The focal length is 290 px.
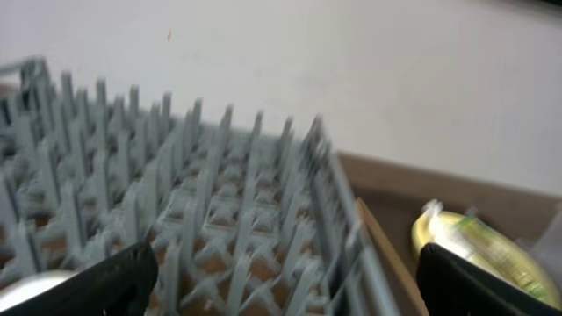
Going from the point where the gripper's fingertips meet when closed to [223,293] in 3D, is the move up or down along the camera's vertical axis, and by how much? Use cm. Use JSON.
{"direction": "down", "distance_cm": 10.1}

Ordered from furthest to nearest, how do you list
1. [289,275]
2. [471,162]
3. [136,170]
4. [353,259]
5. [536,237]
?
1. [471,162]
2. [536,237]
3. [136,170]
4. [289,275]
5. [353,259]

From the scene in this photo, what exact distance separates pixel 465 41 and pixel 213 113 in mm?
524

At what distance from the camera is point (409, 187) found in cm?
58.0

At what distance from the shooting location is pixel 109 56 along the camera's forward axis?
0.554 metres

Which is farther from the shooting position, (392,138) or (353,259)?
(392,138)

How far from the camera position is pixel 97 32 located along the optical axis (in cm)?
53.5

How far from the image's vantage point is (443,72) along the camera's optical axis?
1.889 feet

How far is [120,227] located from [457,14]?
0.651 m

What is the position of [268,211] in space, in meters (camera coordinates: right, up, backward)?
(-0.021, -0.073, -0.396)

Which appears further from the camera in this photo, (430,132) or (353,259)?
(430,132)

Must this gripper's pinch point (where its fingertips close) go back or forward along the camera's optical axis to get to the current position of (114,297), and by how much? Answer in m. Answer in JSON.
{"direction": "back", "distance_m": 0.021}

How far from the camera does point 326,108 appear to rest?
1.991 feet

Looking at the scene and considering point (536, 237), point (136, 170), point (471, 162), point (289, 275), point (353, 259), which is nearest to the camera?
point (353, 259)

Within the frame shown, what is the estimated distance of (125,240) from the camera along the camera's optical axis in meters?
0.277

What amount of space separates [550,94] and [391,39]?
0.375 m

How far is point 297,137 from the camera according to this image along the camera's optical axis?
25.05 inches

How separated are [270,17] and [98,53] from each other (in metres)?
0.341

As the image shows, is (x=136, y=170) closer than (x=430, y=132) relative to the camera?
Yes

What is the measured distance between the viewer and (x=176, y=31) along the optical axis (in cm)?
53.7

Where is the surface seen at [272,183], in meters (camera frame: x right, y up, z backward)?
(-0.017, -0.039, -0.455)

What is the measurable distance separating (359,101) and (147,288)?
0.573 metres

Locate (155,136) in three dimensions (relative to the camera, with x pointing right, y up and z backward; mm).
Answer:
(-211, 37, -472)

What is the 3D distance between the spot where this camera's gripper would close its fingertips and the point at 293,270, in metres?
0.241

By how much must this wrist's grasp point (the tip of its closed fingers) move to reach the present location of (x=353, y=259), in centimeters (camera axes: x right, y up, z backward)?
(6.6, -5.9, -16.7)

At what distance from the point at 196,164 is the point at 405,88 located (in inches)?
17.43

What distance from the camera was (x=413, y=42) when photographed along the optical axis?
0.550 meters
